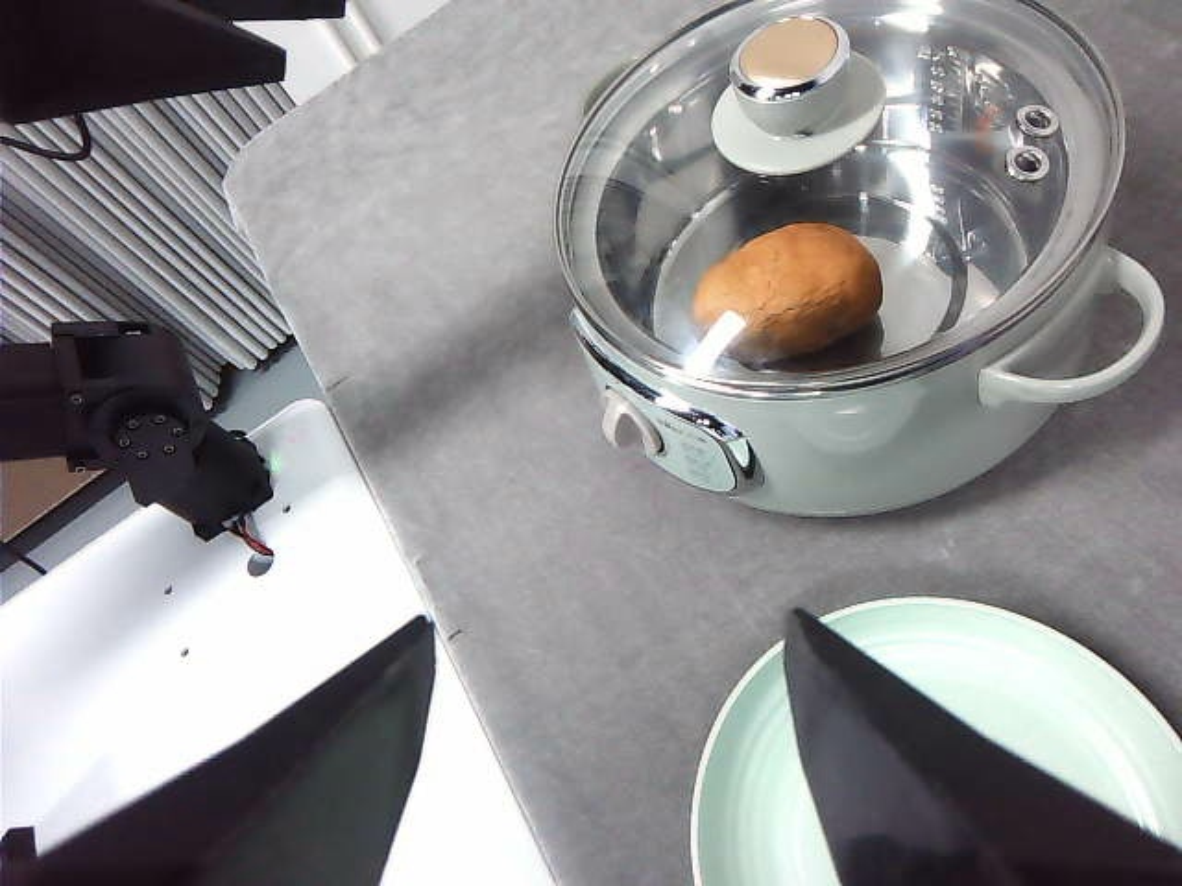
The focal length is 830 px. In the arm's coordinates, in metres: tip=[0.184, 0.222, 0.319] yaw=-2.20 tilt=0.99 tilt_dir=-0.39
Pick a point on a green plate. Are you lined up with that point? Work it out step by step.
Green plate: pixel (1035, 711)
Where the gripper would land if lowered straight down: (838, 871)
Offset right in the picture ≈ 0.091 m
Offset up in the picture ≈ 0.057 m
Picture right, in the arm's axes = (cos(yaw), sin(yaw)) = (cos(-2.20), sin(-2.20)) = (-0.589, -0.808)
Picture up, in the arm's axes = (-sin(yaw), cos(yaw)) = (0.808, -0.589)
Move = offset right × picture right + offset up × picture up = 0.091 × (-0.589, -0.808) + 0.057 × (0.808, -0.589) = (-0.008, -0.107) m
Target = tip + move = (0.184, 0.222) + (-0.008, -0.107) = (0.176, 0.115) m
Distance to move = √((-0.008)² + (-0.107)²) = 0.107 m
Lined up (within 0.02 m)? 0.107 ≥ 0.02, so no
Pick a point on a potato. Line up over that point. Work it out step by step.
Potato: pixel (789, 288)
Where the gripper would land if lowered straight down: (838, 871)
Offset right in the picture ≈ 0.023 m (measured parallel to the ground, though from here the point appears left of the landing spot)
Offset up in the picture ≈ 0.230 m
Picture right, in the arm's axes = (cos(yaw), sin(yaw)) = (cos(-2.20), sin(-2.20)) = (-0.589, -0.808)
Picture up, in the arm's axes = (-sin(yaw), cos(yaw)) = (0.808, -0.589)
Move = offset right × picture right + offset up × picture up = 0.023 × (-0.589, -0.808) + 0.230 × (0.808, -0.589) = (0.172, -0.154) m
Target = tip + move = (0.184, 0.222) + (0.172, -0.154) = (0.356, 0.068) m
Distance to move = √(0.172² + (-0.154)²) = 0.231 m
Lined up to begin with (within 0.02 m)? 0.231 ≥ 0.02, so no
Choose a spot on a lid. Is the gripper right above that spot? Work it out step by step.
Lid: pixel (961, 109)
Where the gripper would land if lowered straight down: (838, 871)
Offset right in the picture ≈ 0.115 m
Offset up in the picture ≈ 0.306 m
Picture right, in the arm's axes = (cos(yaw), sin(yaw)) = (cos(-2.20), sin(-2.20)) = (-0.589, -0.808)
Picture up, in the arm's axes = (-sin(yaw), cos(yaw)) = (0.808, -0.589)
Move = offset right × picture right + offset up × picture up = 0.115 × (-0.589, -0.808) + 0.306 × (0.808, -0.589) = (0.180, -0.273) m
Target = tip + move = (0.184, 0.222) + (0.180, -0.273) = (0.364, -0.051) m
Distance to move = √(0.180² + (-0.273)²) = 0.327 m
Lined up (within 0.02 m)? 0.327 ≥ 0.02, so no
